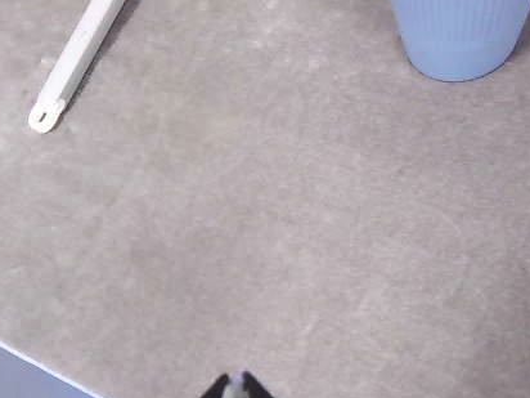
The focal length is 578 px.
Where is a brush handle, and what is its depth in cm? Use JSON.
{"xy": [86, 49], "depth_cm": 37.8}
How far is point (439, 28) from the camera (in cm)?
25.2
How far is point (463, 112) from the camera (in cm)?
29.6
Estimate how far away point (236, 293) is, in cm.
30.5
